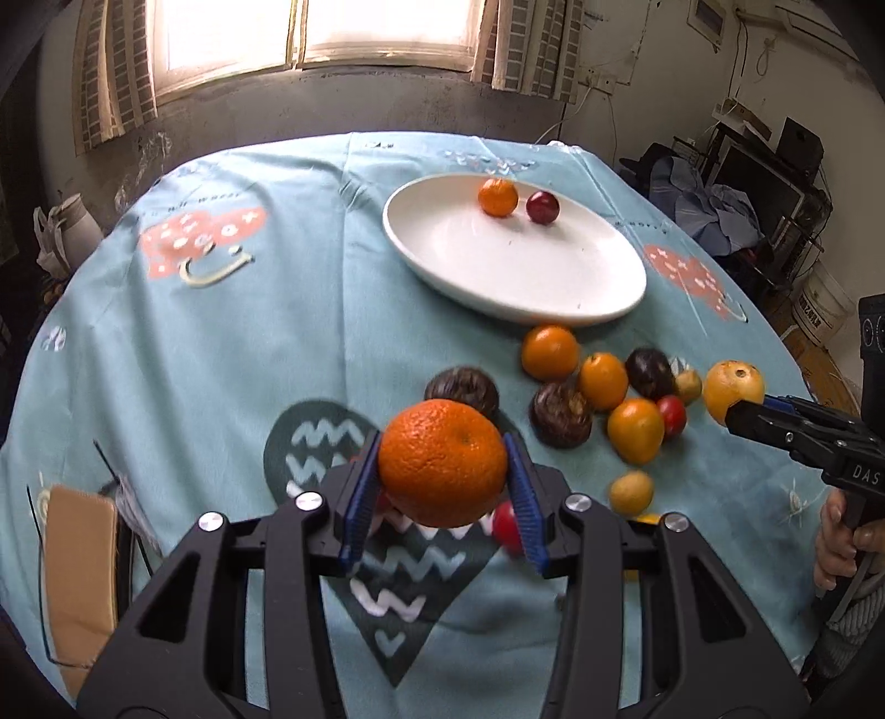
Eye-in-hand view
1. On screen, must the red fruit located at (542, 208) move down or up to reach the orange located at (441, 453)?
Down.
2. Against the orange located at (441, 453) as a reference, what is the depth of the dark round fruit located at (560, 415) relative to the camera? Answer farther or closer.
Farther.
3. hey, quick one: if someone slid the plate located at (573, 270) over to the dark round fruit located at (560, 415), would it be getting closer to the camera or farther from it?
Closer.
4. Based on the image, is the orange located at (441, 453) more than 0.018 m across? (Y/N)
Y.
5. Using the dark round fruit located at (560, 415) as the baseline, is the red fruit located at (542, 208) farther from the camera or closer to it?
Farther.
